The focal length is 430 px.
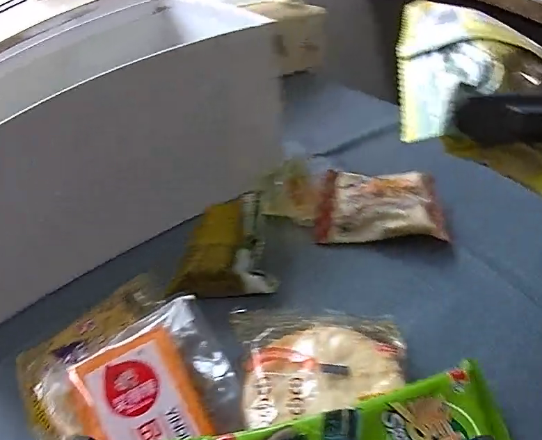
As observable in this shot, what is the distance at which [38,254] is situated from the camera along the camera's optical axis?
236 mm

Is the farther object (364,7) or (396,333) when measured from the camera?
(364,7)

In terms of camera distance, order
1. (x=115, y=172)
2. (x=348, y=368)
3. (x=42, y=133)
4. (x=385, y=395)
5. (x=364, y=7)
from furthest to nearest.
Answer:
(x=364, y=7) > (x=115, y=172) > (x=42, y=133) > (x=348, y=368) > (x=385, y=395)

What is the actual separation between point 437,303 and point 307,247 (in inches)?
3.38

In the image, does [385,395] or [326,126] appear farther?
[326,126]

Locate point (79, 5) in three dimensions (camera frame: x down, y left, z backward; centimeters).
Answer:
(-26.1, 21.6, -41.7)

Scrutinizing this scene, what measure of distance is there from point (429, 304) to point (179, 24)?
33.2 cm

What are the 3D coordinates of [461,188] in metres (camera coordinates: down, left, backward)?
(-0.029, -0.141, -0.298)

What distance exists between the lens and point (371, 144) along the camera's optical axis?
347 mm

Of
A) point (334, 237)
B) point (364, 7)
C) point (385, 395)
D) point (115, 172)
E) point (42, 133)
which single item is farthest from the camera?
point (364, 7)

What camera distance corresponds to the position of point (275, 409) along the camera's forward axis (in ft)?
0.546

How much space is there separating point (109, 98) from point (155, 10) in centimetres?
22.2

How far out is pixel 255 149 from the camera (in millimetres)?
291

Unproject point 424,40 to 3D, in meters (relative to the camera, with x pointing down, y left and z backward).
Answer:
(-0.084, -0.066, -0.172)

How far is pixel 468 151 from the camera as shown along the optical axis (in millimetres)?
161

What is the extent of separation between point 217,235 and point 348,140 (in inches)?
6.81

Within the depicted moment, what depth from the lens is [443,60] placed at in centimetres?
15.9

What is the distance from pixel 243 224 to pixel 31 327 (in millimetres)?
149

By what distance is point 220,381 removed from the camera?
0.181 meters

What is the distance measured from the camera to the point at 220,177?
288 mm

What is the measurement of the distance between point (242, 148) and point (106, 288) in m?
0.126

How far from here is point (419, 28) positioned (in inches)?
7.23

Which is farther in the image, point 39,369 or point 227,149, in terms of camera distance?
point 227,149
